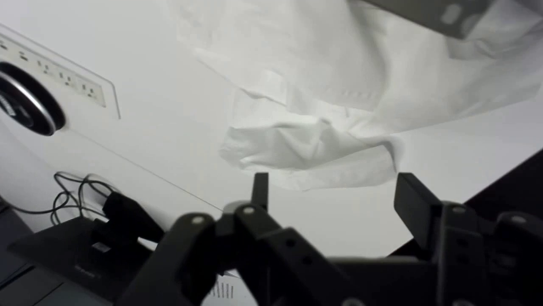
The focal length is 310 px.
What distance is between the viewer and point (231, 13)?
283 millimetres

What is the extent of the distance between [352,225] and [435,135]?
0.19 metres

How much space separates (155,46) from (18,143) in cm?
62.5

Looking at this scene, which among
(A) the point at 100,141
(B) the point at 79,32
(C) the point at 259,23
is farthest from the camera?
(A) the point at 100,141

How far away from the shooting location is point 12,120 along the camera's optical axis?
661mm

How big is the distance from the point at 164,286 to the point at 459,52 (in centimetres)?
24.1

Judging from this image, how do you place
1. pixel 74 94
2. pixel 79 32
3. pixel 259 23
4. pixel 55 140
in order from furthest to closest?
pixel 55 140, pixel 74 94, pixel 79 32, pixel 259 23

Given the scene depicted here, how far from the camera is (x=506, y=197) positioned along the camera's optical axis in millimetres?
297

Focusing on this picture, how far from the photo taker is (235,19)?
0.936ft

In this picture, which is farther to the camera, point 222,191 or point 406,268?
point 222,191

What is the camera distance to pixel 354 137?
31.6 cm

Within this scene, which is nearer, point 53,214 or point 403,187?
point 403,187

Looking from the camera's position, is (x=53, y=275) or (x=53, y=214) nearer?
(x=53, y=275)

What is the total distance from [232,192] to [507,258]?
40.8 cm

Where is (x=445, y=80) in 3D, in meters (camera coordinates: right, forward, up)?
(0.131, 0.239, 0.057)

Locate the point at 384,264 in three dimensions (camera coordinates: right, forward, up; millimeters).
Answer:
(33, 94, -33)

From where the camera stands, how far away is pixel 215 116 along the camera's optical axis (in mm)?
388

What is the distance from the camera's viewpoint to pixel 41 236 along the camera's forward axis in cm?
64.9

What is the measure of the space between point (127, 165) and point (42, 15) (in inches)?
10.63

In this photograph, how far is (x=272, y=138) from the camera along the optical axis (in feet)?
1.14

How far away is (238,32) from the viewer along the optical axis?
294mm

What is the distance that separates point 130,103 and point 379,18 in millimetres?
353

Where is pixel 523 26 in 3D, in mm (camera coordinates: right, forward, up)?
(158, 197, 80)
